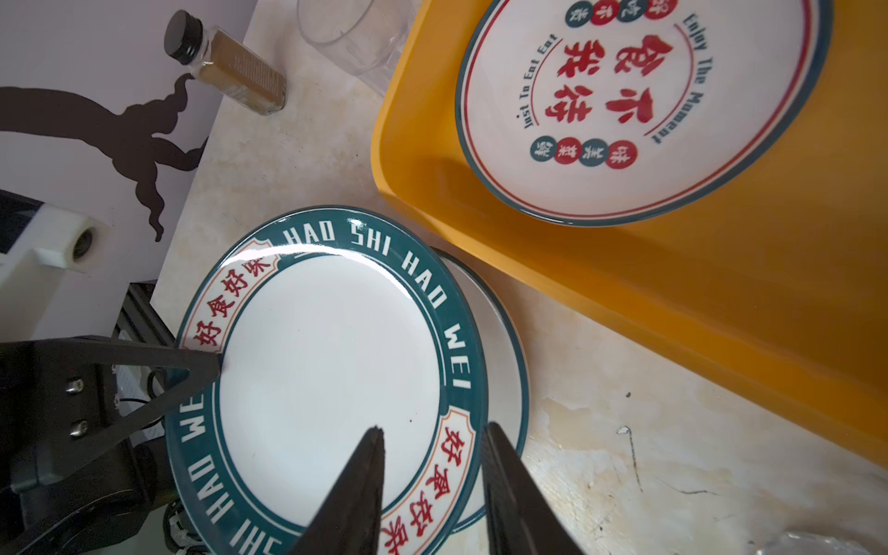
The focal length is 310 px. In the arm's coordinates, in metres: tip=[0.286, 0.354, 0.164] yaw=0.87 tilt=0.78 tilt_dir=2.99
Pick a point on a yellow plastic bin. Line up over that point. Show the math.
Yellow plastic bin: at (744, 284)
Spot straight below the gripper: (489, 397)
Error right in the picture ≈ 0.125 m
Error up in the picture ≈ 0.053 m
Picture right, in the arm's axes = (cos(yaw), sin(yaw)) = (cos(0.87), sin(0.87)) = (0.645, 0.764)
Picture up, in the arm's axes = (-sin(yaw), cos(yaw)) = (-0.764, 0.645)
Move = error right × picture right + error up × picture up = 0.125 × (0.645, 0.764) + 0.053 × (-0.764, 0.645) = (0.040, 0.130) m
Target = tip + move = (0.286, 0.354) + (0.040, 0.130) = (0.326, 0.484) m
Distance to move = √(0.040² + 0.130²) = 0.136 m
Lined up already (within 0.02 m)? 0.136 ≥ 0.02, so no
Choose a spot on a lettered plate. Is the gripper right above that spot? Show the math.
Lettered plate: at (331, 313)
Spot straight below the gripper: (489, 397)
Error right in the picture ≈ -0.104 m
Error up in the picture ≈ 0.039 m
Picture right, in the arm's axes = (cos(yaw), sin(yaw)) = (cos(0.87), sin(0.87)) = (0.645, 0.764)
Picture up, in the arm's axes = (-sin(yaw), cos(yaw)) = (-0.764, 0.645)
Move = error right × picture right + error up × picture up = -0.104 × (0.645, 0.764) + 0.039 × (-0.764, 0.645) = (-0.097, -0.054) m
Target = tip + move = (0.286, 0.354) + (-0.097, -0.054) = (0.189, 0.300) m
Distance to move = √((-0.097)² + (-0.054)²) = 0.111 m
Lined up (within 0.02 m)? 0.111 ≥ 0.02, so no
